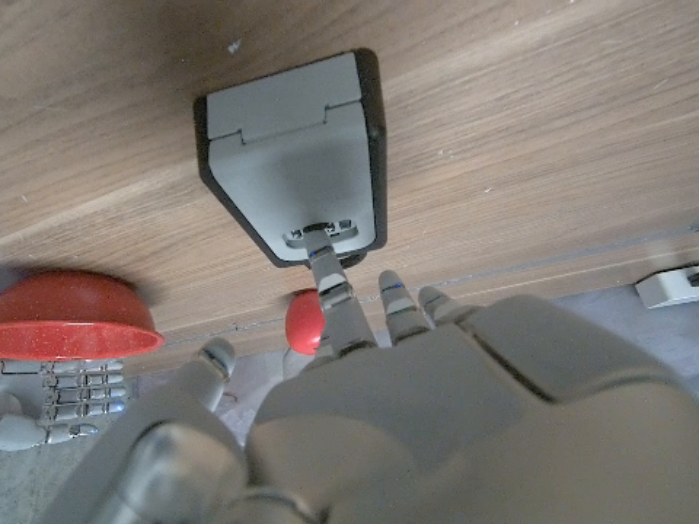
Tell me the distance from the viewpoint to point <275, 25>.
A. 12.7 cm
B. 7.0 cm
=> A.
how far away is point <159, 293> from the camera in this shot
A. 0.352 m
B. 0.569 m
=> A.
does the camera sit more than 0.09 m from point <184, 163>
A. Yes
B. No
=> A.
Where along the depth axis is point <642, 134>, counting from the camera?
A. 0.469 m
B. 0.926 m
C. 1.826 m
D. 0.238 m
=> D.
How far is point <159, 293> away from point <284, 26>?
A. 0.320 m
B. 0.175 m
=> A.
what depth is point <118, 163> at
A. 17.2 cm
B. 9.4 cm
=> A.
